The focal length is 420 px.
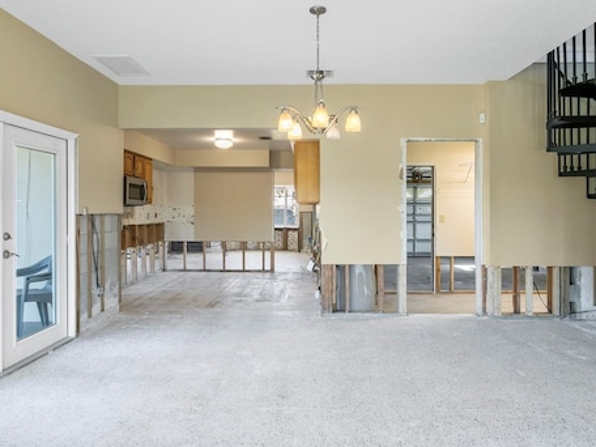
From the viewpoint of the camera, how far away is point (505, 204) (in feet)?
15.4

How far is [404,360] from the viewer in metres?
3.52

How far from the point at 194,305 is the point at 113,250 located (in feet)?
3.99

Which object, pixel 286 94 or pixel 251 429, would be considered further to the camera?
pixel 286 94

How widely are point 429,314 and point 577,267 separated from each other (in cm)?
176

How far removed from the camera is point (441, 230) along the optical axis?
6494 mm

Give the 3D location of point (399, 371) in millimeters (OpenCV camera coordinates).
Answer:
(782, 1136, 3266)

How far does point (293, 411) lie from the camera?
2.65 meters

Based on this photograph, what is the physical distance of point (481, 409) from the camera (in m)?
2.64

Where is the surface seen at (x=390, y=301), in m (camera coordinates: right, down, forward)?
(1.27, 1.06, 5.81)

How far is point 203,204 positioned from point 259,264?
1.81m

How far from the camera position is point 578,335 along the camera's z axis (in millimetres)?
4179

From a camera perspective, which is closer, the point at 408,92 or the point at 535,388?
the point at 535,388

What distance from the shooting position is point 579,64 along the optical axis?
484 centimetres

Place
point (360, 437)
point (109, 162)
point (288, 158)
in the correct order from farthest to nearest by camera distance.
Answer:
point (288, 158)
point (109, 162)
point (360, 437)

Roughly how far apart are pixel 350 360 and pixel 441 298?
9.96 ft

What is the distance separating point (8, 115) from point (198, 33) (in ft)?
5.16

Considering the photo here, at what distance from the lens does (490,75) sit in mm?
4443

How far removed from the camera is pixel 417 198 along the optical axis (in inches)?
463

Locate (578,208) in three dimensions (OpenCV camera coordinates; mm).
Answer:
(3174, -174, 4658)

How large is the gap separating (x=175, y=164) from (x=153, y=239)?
149 cm

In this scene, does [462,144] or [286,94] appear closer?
[286,94]

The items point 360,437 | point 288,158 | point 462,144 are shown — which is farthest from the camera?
point 288,158
